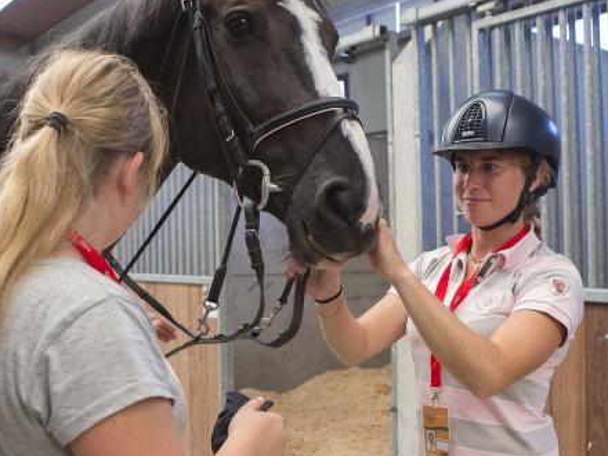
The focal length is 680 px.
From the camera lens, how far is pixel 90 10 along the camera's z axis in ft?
20.1

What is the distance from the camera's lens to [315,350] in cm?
558

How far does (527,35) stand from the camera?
236 cm

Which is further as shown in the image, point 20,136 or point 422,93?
point 422,93

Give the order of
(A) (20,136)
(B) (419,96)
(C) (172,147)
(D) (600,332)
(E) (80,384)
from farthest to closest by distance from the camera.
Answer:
1. (B) (419,96)
2. (D) (600,332)
3. (C) (172,147)
4. (A) (20,136)
5. (E) (80,384)

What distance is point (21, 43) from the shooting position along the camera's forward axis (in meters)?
7.12

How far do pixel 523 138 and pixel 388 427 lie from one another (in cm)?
348

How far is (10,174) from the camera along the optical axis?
825 mm

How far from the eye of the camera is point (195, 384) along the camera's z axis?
12.3 ft

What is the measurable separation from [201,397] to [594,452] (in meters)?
2.14

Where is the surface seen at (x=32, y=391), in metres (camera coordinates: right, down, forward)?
(-0.29, 0.18, 0.71)

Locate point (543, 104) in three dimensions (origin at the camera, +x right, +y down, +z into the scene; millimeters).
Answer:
(764, -398, 2268)

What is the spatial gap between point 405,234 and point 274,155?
1.33 m

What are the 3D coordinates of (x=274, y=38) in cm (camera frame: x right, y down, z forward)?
(-7, -42, 151)

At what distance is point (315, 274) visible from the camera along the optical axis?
1.50 meters

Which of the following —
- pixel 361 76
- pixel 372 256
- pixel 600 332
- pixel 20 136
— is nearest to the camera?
pixel 20 136

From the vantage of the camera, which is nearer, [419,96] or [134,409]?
[134,409]

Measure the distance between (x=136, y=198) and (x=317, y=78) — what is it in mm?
692

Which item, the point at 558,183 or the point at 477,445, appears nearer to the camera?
the point at 477,445

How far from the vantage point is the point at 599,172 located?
7.12 feet

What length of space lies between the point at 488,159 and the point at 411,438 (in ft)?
5.05

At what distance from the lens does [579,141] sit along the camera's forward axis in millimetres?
2259

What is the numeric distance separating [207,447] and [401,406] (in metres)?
1.37
